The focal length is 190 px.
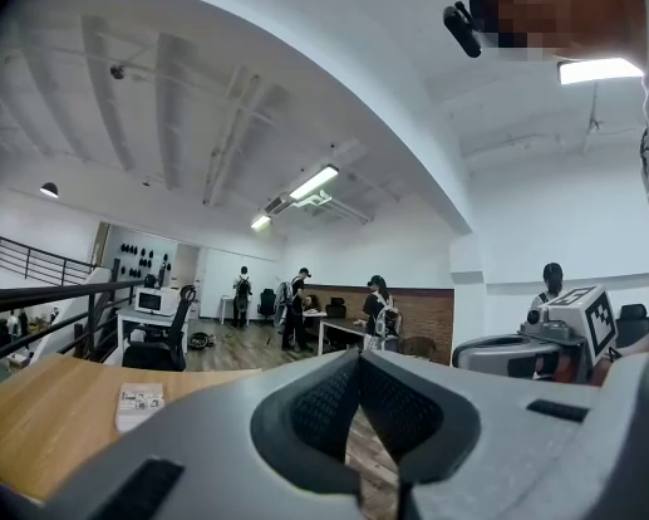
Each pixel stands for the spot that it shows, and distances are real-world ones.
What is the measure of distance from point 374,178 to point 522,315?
9.966ft

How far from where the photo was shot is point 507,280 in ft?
5.525

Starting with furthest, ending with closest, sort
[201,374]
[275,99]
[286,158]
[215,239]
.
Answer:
[215,239]
[286,158]
[275,99]
[201,374]

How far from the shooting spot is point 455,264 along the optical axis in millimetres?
2108

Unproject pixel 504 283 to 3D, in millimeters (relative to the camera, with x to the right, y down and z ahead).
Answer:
(2198, 300, 1717)

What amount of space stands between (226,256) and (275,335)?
2969 mm

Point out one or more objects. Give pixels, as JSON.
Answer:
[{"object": "box", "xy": [138, 406]}]

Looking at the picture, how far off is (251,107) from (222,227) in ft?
14.702

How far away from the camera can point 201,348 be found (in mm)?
3006

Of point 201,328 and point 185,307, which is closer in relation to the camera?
point 185,307

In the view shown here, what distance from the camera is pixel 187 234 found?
17.209 ft

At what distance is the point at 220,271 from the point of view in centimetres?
567.6

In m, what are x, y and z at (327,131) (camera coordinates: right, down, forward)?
(-0.012, -1.816, 2.386)

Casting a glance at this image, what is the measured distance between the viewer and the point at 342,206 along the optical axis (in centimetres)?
330.8

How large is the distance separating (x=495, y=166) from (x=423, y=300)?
2323mm

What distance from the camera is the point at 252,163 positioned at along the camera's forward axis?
11.184 feet

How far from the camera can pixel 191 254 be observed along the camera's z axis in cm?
582.1

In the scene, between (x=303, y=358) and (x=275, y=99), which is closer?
(x=275, y=99)
